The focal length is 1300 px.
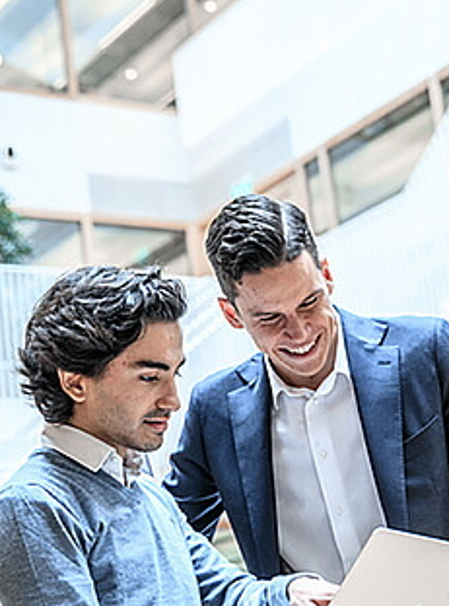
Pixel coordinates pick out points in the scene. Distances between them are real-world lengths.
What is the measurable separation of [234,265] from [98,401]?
1.13ft

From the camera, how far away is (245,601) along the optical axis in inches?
69.6

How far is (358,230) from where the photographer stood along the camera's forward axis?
8083mm

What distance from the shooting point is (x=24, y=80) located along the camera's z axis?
37.3ft

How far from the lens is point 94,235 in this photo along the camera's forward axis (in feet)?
36.7

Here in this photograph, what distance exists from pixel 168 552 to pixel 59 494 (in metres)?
0.19

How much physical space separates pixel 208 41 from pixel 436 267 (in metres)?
4.30

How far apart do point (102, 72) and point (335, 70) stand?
93.0 inches

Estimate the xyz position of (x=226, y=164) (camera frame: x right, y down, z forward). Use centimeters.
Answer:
(2, -119, 1133)

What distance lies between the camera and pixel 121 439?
1.70m

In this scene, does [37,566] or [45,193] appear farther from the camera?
[45,193]

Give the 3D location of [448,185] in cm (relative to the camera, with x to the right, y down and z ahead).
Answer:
(127, -67, 745)

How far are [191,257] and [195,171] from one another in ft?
2.50

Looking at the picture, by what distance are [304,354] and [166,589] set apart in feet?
1.47

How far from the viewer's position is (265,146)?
10869mm

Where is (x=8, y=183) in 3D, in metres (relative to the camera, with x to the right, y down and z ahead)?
(-1.77, -0.98, 10.85)

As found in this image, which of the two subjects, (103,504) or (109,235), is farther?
(109,235)

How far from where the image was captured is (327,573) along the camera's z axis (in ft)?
6.35

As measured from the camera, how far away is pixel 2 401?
830 centimetres

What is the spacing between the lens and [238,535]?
1979 mm

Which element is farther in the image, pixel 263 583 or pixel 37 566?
pixel 263 583

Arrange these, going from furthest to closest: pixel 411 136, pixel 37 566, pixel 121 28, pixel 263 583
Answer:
1. pixel 121 28
2. pixel 411 136
3. pixel 263 583
4. pixel 37 566

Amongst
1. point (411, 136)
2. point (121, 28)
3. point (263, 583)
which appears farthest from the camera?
point (121, 28)
